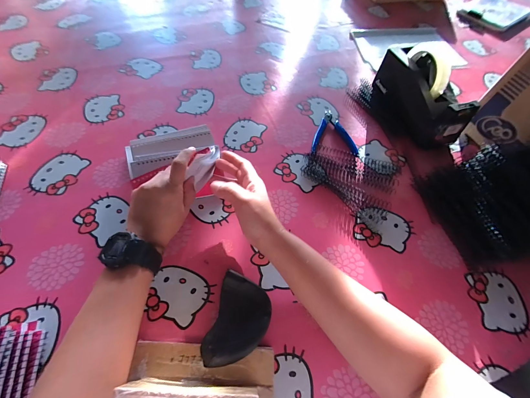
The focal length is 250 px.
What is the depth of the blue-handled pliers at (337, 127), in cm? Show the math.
Edges: (310, 150), (358, 150)
Actual size across the line of sight ~ 9.4 cm
Size in the image = 358 - 310 = 48 px
Depth = focal length * actual size / size in the image = 250 * 9.4 / 48 = 49.0 cm
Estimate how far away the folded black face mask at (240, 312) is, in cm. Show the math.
Edges: (240, 274), (207, 367)
Actual size across the line of sight ~ 12.0 cm
Size in the image = sqrt((240 - 207)**2 + (367 - 274)**2) = 99 px
Depth = focal length * actual size / size in the image = 250 * 12.0 / 99 = 30.3 cm
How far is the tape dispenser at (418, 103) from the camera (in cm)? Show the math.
Edges: (382, 60), (468, 123)
Actual size across the line of sight ~ 20.6 cm
Size in the image = sqrt((468 - 382)**2 + (123 - 60)**2) = 107 px
Depth = focal length * actual size / size in the image = 250 * 20.6 / 107 = 48.1 cm
